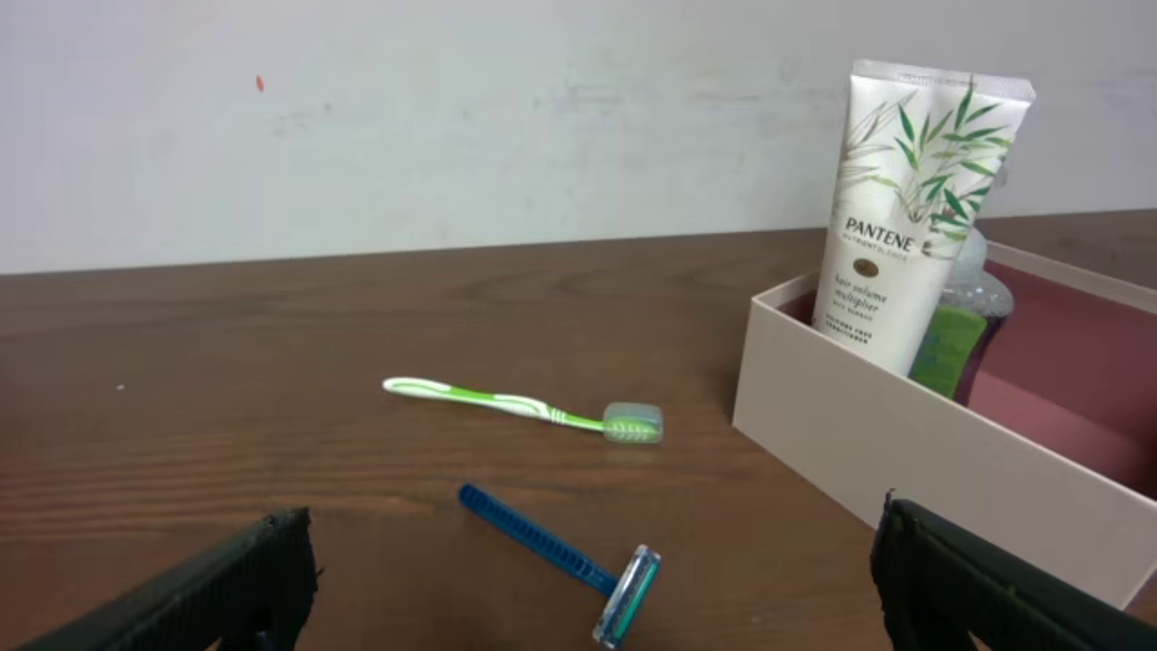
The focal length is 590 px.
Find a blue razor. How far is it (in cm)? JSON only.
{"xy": [624, 590], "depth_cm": 25.8}
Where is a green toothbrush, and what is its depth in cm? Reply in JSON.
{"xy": [633, 422], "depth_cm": 35.5}
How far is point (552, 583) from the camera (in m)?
0.276
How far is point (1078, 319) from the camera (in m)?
0.358
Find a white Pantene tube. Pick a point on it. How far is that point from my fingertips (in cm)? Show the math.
Where the fingertips would meet: pixel (576, 534), depth ≈ 9.5 cm
White Pantene tube: pixel (933, 118), depth ≈ 25.3 cm
Forward = object depth - fingertip depth = 25.3 - 9.5 = 15.8 cm
Right of the fingertips ≈ 15.3 cm
Down from the fingertips ≈ -12.4 cm
Straight-line distance = √(forward² + right² + down²) = √(15.8² + 15.3² + (-12.4)²) = 25.2 cm
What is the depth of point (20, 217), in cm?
53.9
